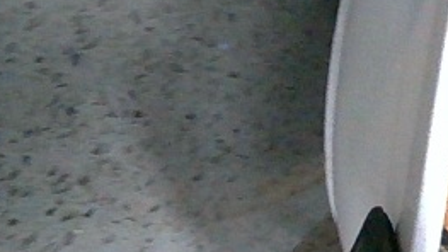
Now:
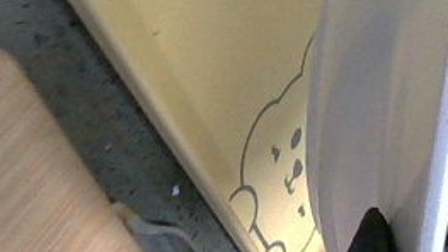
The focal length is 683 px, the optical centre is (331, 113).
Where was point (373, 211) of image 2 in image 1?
on the gripper
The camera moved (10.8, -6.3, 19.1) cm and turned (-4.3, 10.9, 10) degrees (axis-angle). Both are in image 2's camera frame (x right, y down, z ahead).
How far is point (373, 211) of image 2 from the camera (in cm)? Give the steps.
Match in image 1: it moves with the camera, so can't triangulate
Depth ≈ 9.9 cm
